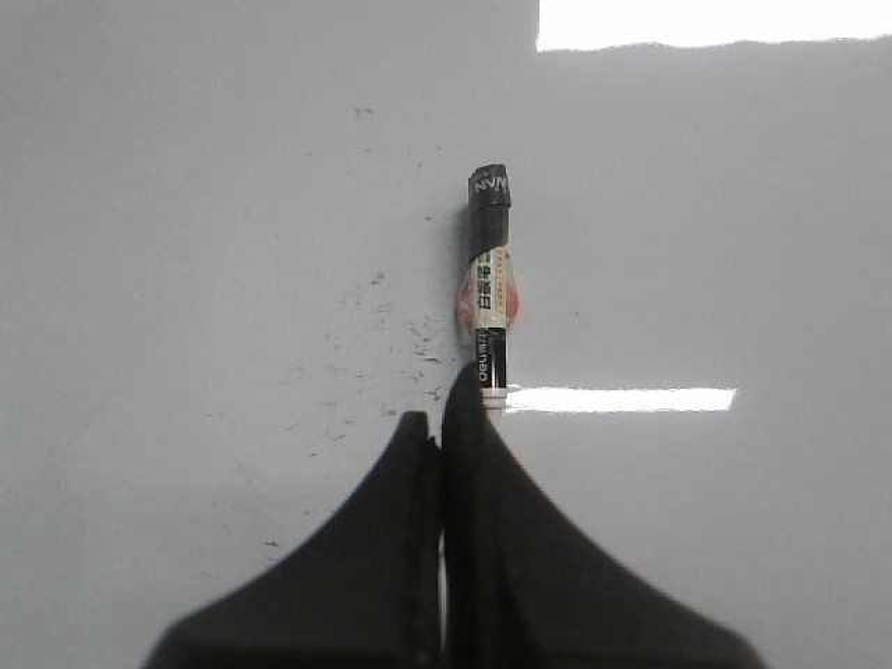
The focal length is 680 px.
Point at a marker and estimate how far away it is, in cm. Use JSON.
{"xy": [488, 296], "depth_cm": 31.7}
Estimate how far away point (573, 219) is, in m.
0.35
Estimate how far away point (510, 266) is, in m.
0.33
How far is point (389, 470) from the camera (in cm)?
10.1
